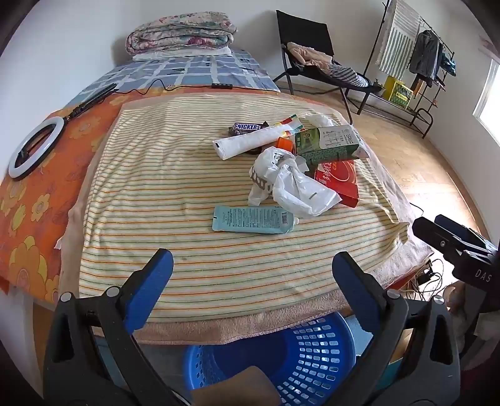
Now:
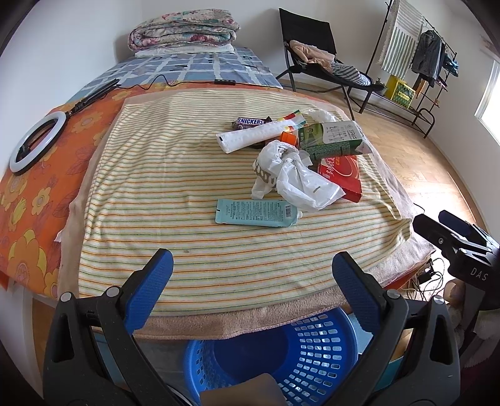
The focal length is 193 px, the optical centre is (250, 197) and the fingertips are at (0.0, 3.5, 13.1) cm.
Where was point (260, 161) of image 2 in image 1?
[256, 168]
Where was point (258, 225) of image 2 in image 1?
[255, 232]
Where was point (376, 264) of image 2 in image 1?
[373, 268]
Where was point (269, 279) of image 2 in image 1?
[266, 286]
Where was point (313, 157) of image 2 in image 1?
[309, 162]
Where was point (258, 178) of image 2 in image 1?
[255, 185]
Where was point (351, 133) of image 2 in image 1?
[348, 138]
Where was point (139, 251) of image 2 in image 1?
[138, 259]
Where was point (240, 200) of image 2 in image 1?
[237, 207]
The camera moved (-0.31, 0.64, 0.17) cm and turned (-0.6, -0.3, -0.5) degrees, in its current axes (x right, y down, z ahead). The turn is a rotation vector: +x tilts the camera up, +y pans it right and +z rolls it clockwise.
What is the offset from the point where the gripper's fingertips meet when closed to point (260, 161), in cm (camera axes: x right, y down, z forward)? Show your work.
In image 1: (256, 168)
Lens distortion: small
Corrected for the turn = (256, 168) rotated by (0.6, 0.3, 0.5) degrees = (257, 166)
Shift in y = 166 - 161 = 5 px, too small to triangulate
Depth by eye ≈ 24.4 cm
Right of the camera = (x - centre x) × depth / focal length = (260 - 250) × 24.4 / 193 = 1.3 cm
Down from the camera = (y - centre y) × depth / focal length = (161 - 197) × 24.4 / 193 = -4.6 cm
From the fingertips = (right, down, depth) - fingertips = (1.3, -4.6, 24.4) - (0.0, 3.5, 13.1) = (1.3, -8.1, 11.3) cm
Between the fingers? no
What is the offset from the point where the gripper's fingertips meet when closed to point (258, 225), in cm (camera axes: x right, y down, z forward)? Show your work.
In image 1: (255, 232)
Lens distortion: small
Corrected for the turn = (255, 232) rotated by (0.6, 0.3, 0.5) degrees = (256, 230)
Shift in y = 230 - 225 = 5 px, too small to triangulate
Depth by eye ≈ 22.8 cm
Right of the camera = (x - centre x) × depth / focal length = (258 - 250) × 22.8 / 193 = 0.9 cm
Down from the camera = (y - centre y) × depth / focal length = (225 - 197) × 22.8 / 193 = 3.3 cm
From the fingertips = (right, down, depth) - fingertips = (0.9, 3.3, 22.8) - (0.0, 3.5, 13.1) = (0.9, -0.2, 9.7) cm
Between the fingers? no
